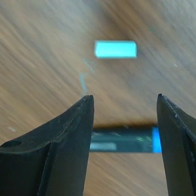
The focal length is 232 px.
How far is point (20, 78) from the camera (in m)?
0.196
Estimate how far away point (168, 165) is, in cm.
10.6
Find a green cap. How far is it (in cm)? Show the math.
Position in the image: (115, 49)
Edges: (94, 49), (136, 49)
Apparent size = 136 − 94 = 42 px
True size ≈ 3.2 cm
Distance from the camera = focal length × true size / apparent size = 232 × 3.2 / 42 = 17.7 cm
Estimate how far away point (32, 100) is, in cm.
20.7
